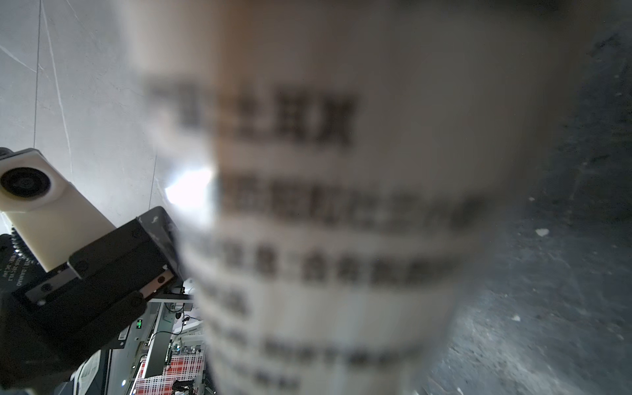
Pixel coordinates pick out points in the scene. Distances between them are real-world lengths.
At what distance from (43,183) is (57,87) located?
578 millimetres

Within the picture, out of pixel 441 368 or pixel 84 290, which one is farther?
pixel 441 368

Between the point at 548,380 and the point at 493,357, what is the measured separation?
0.035 meters

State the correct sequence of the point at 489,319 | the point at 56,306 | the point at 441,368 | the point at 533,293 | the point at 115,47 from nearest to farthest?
the point at 56,306 → the point at 533,293 → the point at 489,319 → the point at 441,368 → the point at 115,47

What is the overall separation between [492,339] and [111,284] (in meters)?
0.334

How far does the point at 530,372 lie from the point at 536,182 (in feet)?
0.473

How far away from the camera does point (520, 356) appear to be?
0.182 m

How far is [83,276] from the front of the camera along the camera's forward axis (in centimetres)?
16.5

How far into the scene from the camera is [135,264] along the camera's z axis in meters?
0.190

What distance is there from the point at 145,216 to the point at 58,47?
62.6 centimetres

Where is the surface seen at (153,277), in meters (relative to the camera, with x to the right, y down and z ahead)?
(-0.134, 0.068, 0.199)

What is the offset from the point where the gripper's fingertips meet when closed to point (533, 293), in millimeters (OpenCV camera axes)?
(190, 23, 87)

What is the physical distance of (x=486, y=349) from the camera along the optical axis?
0.203 meters

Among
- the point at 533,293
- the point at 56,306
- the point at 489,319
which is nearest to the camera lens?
the point at 56,306

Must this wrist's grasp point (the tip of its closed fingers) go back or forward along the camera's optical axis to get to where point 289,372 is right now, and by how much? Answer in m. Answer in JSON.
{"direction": "back", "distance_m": 0.032}

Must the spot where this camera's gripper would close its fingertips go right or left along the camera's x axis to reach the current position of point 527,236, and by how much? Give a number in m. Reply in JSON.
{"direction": "right", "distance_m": 0.195}

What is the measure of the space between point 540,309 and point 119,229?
34.4 cm

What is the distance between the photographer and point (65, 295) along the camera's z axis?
0.533ft

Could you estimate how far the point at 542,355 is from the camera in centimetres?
17.1

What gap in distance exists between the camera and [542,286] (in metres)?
0.177

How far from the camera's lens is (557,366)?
163mm

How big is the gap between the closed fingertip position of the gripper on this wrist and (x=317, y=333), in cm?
2.1

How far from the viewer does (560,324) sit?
0.541 ft

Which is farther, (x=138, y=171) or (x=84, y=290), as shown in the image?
(x=138, y=171)

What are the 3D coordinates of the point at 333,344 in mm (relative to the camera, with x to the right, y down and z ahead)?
(11, 47, 76)

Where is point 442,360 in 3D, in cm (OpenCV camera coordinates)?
(15.0, 16.4, 23.6)
